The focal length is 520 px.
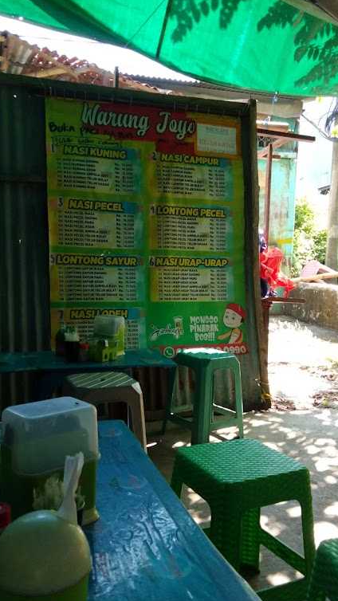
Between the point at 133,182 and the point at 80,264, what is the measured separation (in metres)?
0.87

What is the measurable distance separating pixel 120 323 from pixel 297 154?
9522 mm

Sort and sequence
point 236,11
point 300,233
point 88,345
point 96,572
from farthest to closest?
point 300,233
point 236,11
point 88,345
point 96,572

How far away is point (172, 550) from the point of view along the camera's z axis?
3.91ft

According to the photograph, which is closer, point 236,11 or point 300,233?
point 236,11

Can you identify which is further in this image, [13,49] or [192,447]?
[13,49]

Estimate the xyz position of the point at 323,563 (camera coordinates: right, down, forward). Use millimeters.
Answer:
(472, 803, 1555)

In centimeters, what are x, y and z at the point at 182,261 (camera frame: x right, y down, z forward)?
(12, -36, 479)

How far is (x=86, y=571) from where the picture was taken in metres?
0.90

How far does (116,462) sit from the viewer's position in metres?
1.70

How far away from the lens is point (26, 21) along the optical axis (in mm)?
4334

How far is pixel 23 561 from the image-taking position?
0.85 m

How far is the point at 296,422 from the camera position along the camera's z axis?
491 centimetres

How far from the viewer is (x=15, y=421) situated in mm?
1198

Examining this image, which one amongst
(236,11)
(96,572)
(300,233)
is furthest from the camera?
(300,233)

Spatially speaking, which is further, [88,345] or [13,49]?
[13,49]

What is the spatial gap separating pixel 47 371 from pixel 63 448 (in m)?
2.17

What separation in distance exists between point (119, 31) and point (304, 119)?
11.0 m

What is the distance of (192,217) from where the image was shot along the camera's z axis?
482 cm

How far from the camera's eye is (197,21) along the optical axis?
14.2 feet

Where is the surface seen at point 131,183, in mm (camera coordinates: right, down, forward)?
(-326, -1025, 4604)

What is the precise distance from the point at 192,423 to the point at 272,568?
154cm

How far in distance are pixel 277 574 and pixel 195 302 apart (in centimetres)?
272
